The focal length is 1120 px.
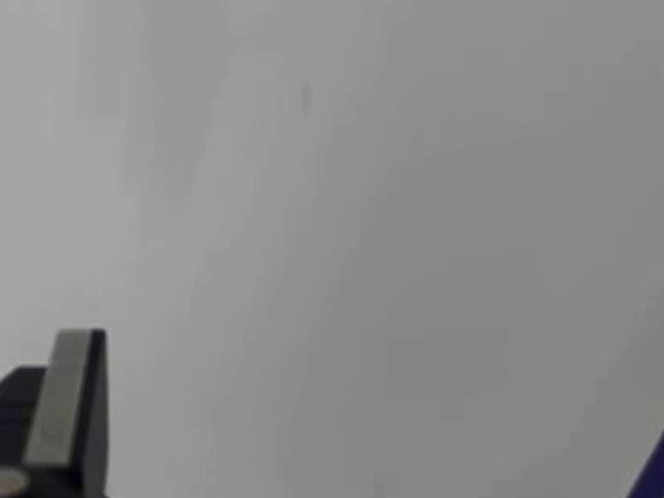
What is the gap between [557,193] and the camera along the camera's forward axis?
9.01 inches

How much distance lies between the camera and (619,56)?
8.73 inches

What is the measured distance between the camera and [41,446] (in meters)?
0.125

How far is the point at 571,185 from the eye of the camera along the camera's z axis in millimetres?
227

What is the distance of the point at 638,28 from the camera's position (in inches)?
8.65

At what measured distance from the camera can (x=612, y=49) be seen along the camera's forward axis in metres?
0.222

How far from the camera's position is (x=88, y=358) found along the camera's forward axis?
149 mm

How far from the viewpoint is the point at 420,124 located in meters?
0.245

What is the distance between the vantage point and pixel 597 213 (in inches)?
8.83
